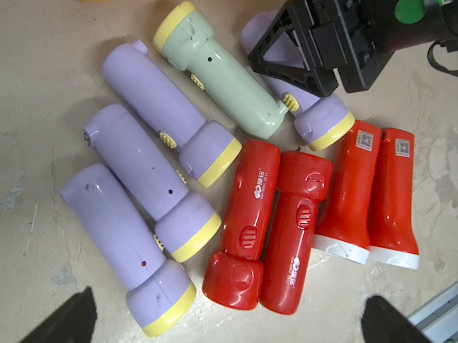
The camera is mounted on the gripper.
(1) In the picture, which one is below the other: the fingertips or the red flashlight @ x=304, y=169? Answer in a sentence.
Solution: In the picture, the fingertips are below the red flashlight @ x=304, y=169.
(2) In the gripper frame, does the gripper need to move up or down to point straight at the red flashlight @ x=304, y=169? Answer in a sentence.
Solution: In the end effector's frame, the vertical direction toward the red flashlight @ x=304, y=169 is down.
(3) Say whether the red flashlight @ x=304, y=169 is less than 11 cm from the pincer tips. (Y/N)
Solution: N.
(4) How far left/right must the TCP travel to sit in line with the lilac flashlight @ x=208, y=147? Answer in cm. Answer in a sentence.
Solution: To line the gripper up with the lilac flashlight @ x=208, y=147, it needs to move 1.8 cm to the left.
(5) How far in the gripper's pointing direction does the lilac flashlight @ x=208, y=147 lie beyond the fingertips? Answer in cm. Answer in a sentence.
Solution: For the fingertips to be even with the lilac flashlight @ x=208, y=147, the arm must advance 13.3 cm.
